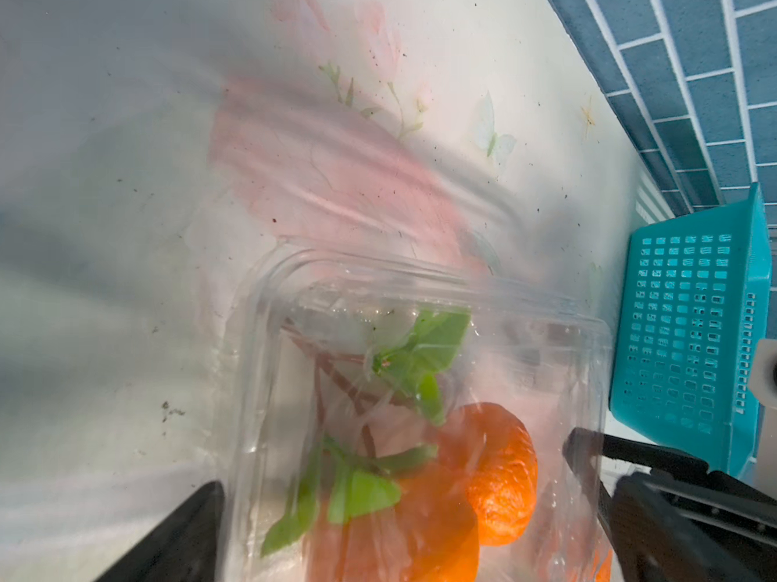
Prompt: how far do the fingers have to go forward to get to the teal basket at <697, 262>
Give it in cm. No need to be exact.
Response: 27 centimetres

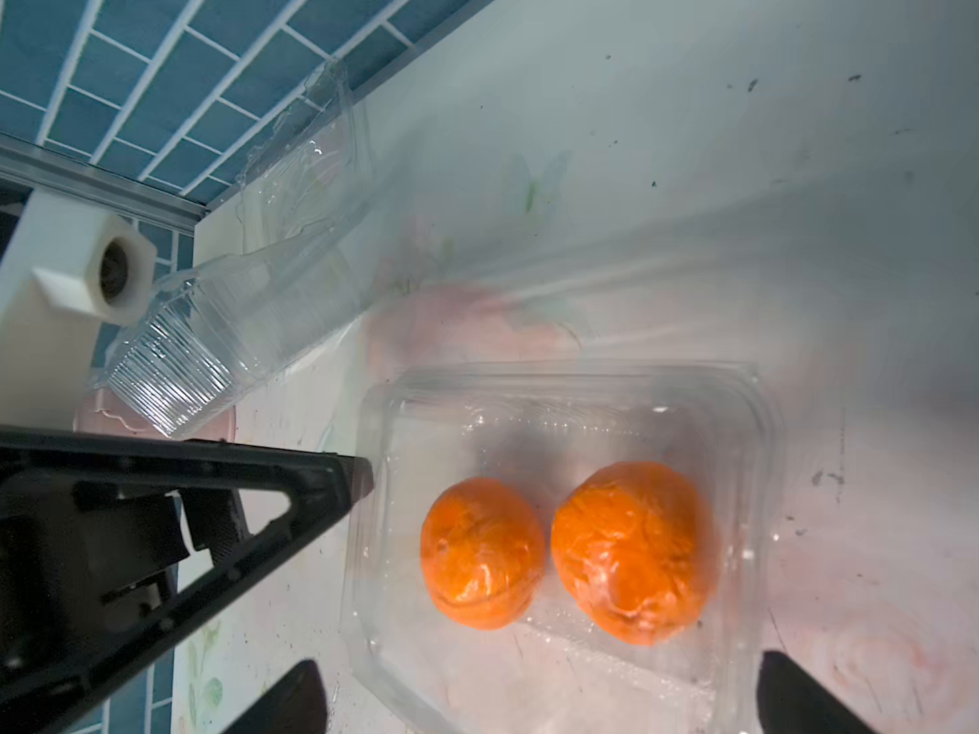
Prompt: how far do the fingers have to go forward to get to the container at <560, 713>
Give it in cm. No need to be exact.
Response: 7 centimetres

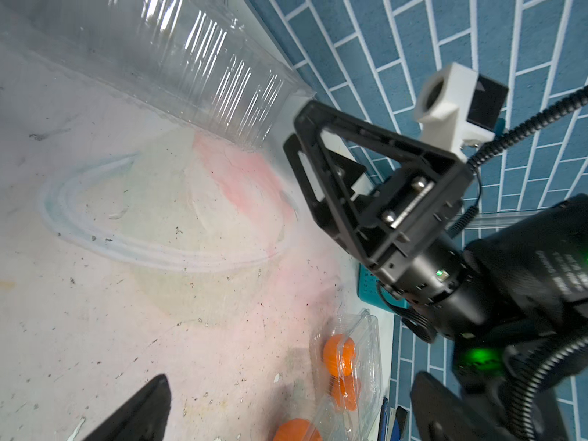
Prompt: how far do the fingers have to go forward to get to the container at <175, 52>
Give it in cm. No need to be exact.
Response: 21 centimetres

